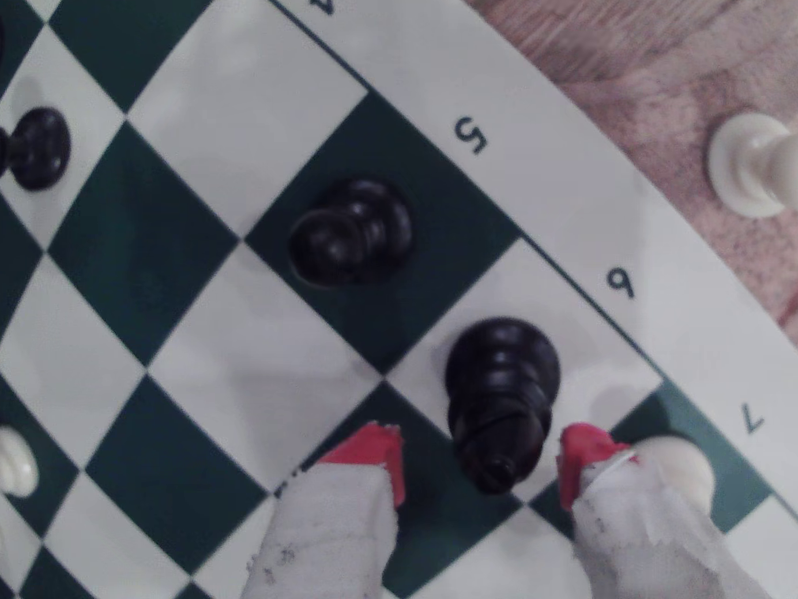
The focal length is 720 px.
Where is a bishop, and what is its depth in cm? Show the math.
Location: (499, 395)
Opposite edges: (447, 393), (551, 418)
Apparent size = sqrt((551 - 447)^2 + (418 - 393)^2) = 107 px
True size ≈ 1.7 cm
Distance from the camera = focal length * true size / apparent size = 720 * 1.7 / 107 = 11.4 cm
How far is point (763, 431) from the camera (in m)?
0.131
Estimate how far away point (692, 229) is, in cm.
12.3
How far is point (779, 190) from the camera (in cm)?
9.7
